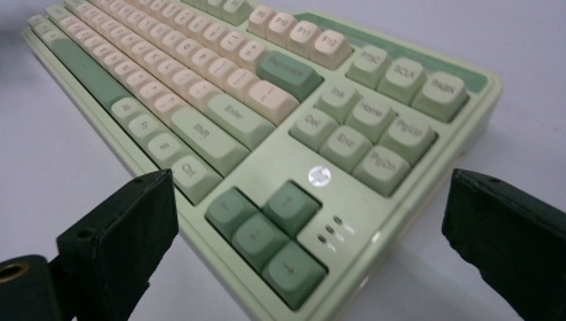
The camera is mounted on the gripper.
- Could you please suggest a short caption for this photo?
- Pastel keyboard between gripper fingers
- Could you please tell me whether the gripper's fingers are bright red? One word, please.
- Black
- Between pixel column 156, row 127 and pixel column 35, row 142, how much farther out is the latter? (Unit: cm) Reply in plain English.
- Estimated 5.3 centimetres.
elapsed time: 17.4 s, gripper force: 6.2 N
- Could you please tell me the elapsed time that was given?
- 17.4 s
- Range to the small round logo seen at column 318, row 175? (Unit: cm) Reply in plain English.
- About 12.7 centimetres from the camera.
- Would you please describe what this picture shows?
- A pale green keyboard with cream, light green and darker green keys rests on a plain light surface, with two black gripper fingers at the edges of the view.
